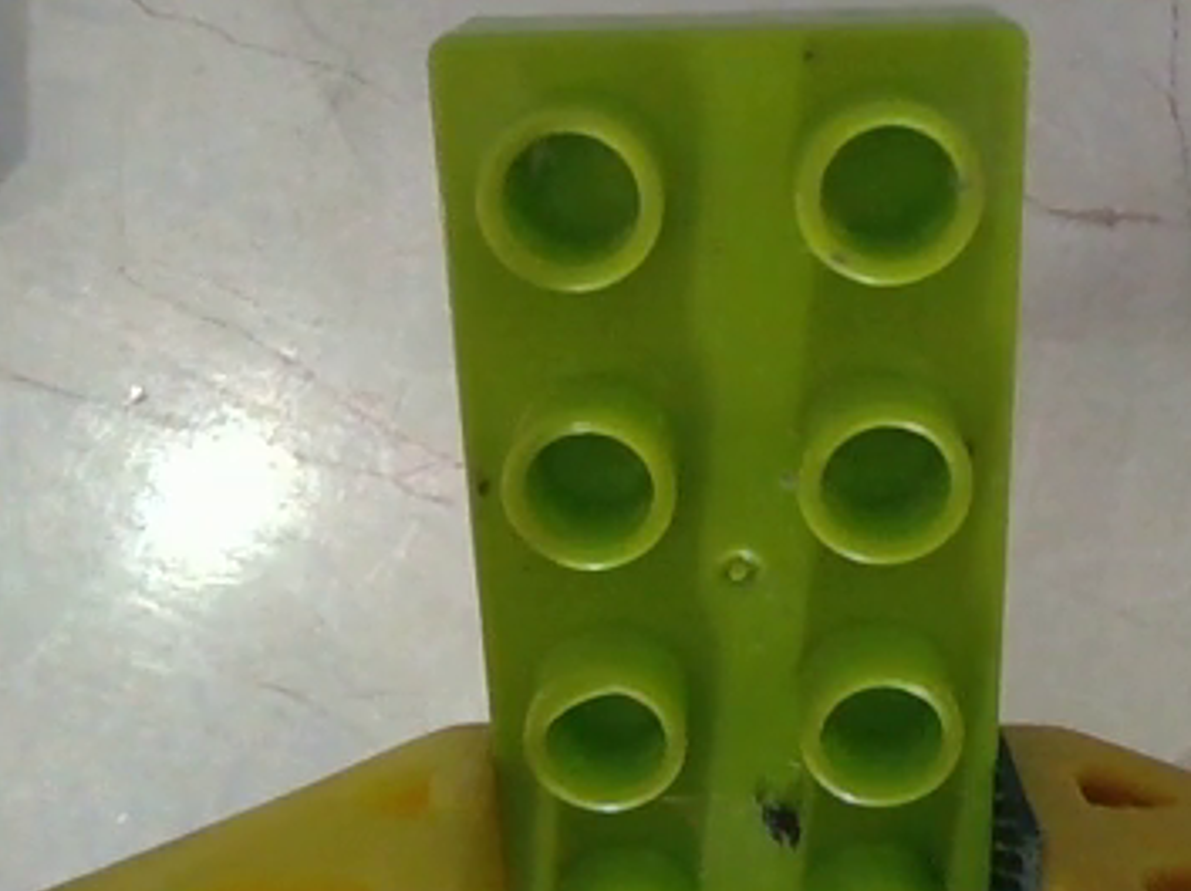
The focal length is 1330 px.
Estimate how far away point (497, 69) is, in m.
0.071
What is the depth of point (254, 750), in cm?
17.6
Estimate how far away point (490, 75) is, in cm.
7.1
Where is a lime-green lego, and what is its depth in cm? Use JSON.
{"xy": [733, 234], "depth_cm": 7.1}
